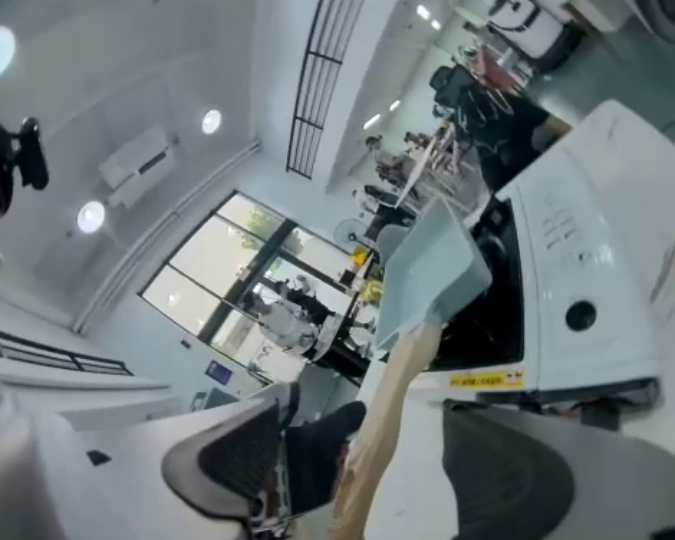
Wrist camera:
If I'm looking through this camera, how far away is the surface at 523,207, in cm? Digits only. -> 28.5
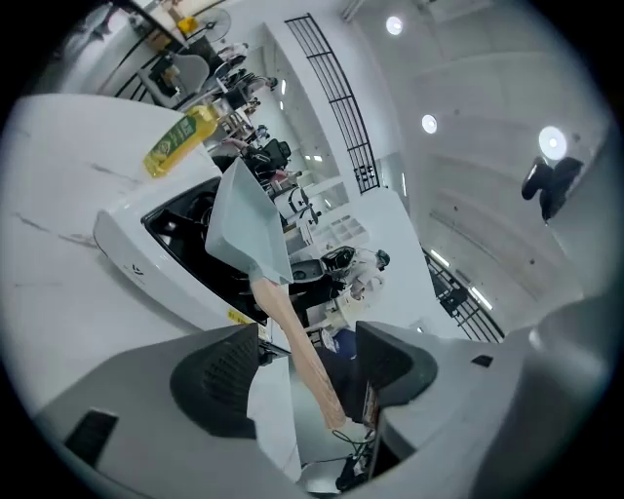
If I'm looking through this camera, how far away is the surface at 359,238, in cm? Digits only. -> 364.5
